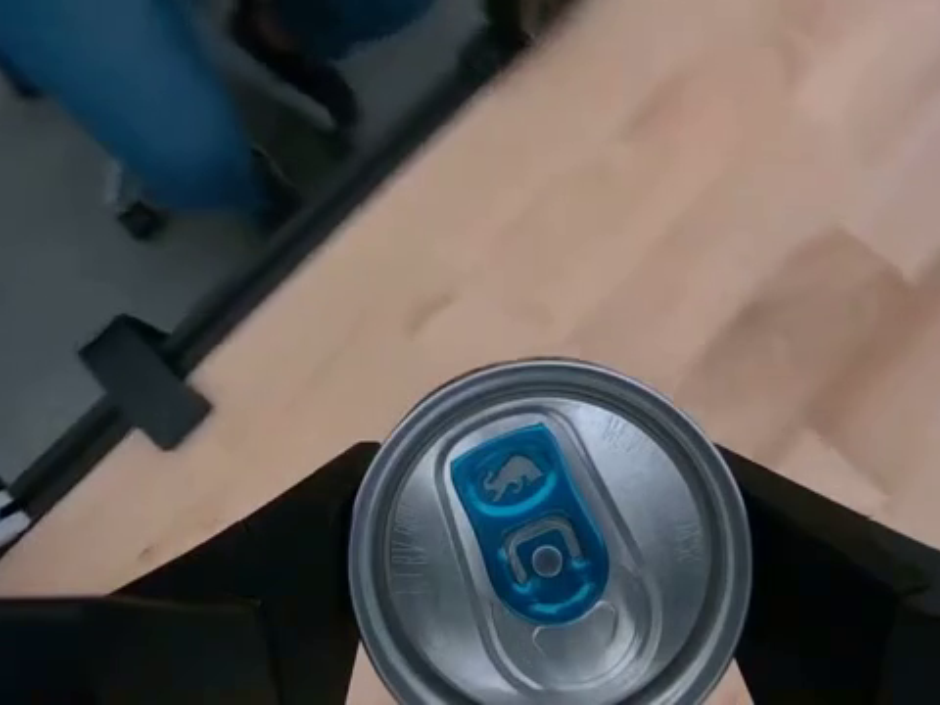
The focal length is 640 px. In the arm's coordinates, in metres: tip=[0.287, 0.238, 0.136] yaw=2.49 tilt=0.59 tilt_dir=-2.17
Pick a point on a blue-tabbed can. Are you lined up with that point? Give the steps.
Blue-tabbed can: pixel (545, 539)
Spot straight below the gripper: (541, 463)
Gap right in the image: about -0.001 m
Gap up in the image: about -0.011 m
Image right, in the arm's axes = (cos(yaw), sin(yaw)) = (cos(2.49), sin(2.49)) = (-0.795, 0.606)
Image up, in the arm's axes = (-sin(yaw), cos(yaw)) = (-0.606, -0.795)
Move = gap right * image right + gap up * image up = -0.001 * (-0.795, 0.606) + (-0.011) * (-0.606, -0.795) = (0.007, 0.008) m
Target = tip + move = (0.287, 0.238) + (0.007, 0.008) = (0.294, 0.246) m
Distance to move = sqrt(0.007^2 + 0.008^2) = 0.011 m
Lined up (within 0.02 m)? 0.011 < 0.02, so yes
